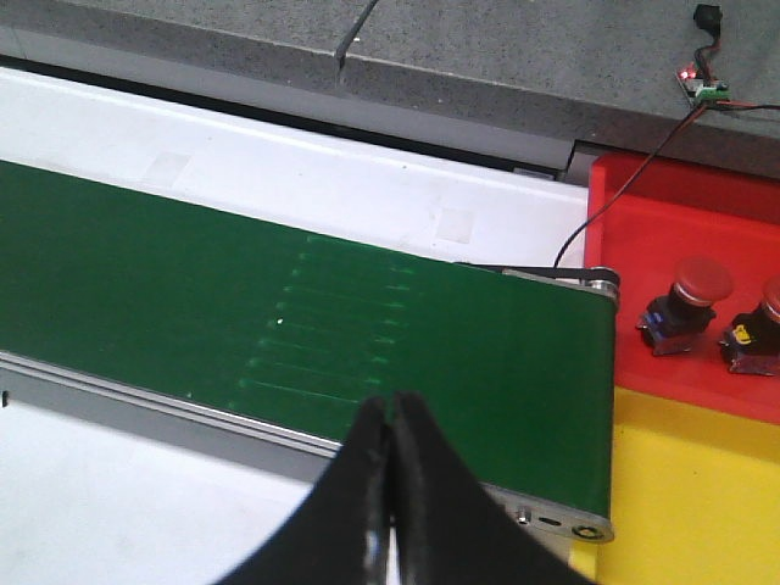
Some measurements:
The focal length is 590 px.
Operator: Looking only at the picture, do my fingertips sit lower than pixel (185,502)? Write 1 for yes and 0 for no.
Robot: 0.
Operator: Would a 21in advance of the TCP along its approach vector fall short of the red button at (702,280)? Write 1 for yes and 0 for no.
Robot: 0
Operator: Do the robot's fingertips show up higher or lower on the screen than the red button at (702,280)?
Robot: Lower.
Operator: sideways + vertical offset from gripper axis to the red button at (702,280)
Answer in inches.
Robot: Right: 8.3in, then down: 2.8in.
